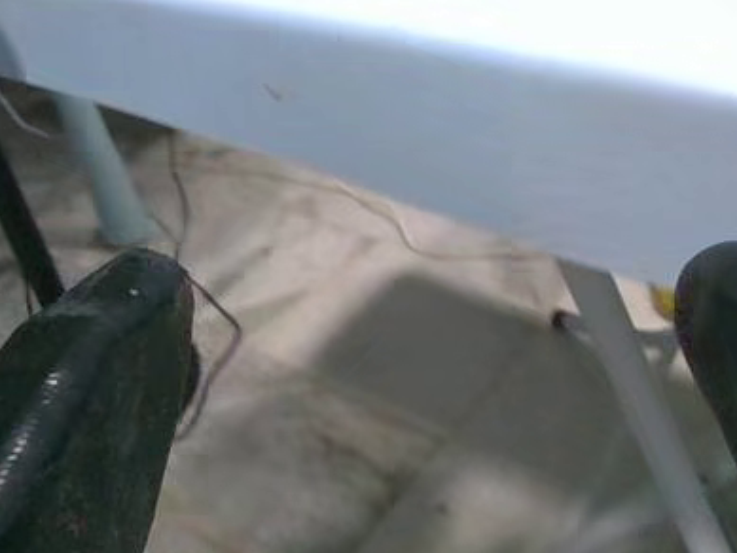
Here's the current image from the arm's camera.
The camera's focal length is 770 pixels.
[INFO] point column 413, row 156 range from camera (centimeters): 17.2
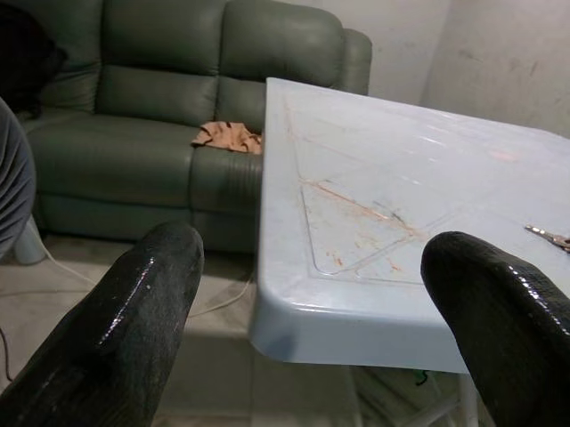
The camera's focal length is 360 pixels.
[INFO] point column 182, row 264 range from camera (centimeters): 8.4
